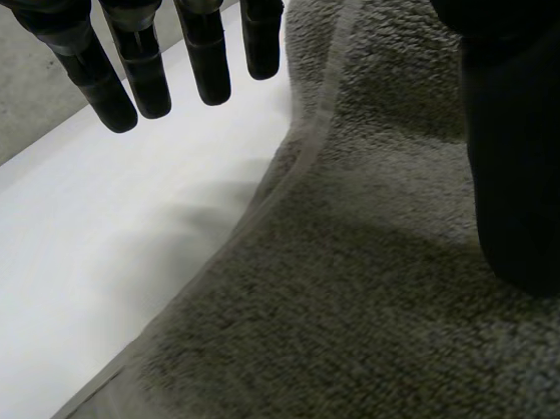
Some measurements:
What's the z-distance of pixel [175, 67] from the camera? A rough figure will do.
59 centimetres
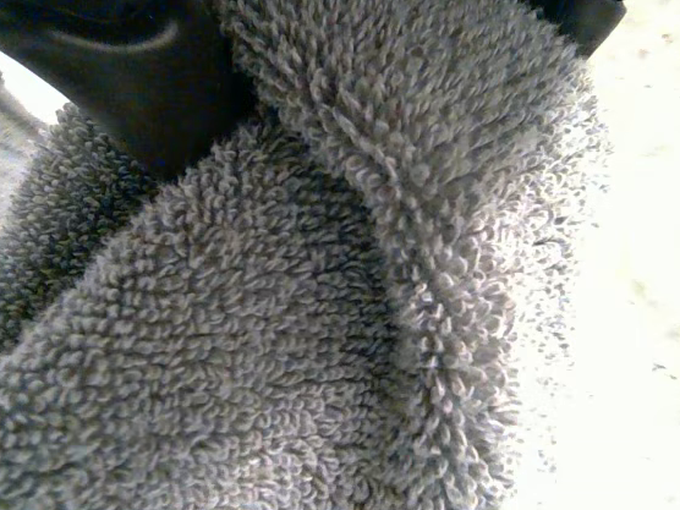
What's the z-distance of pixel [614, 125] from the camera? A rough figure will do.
62 centimetres
